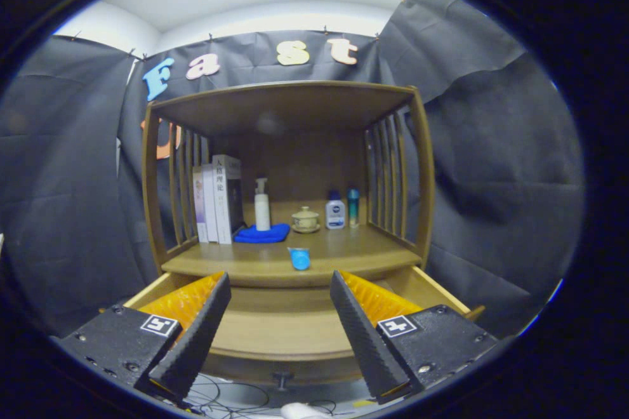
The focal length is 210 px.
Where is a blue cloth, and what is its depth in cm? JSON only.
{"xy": [249, 236], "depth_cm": 54.4}
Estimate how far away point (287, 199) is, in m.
0.669
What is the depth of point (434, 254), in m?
0.742
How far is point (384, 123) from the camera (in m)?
0.490
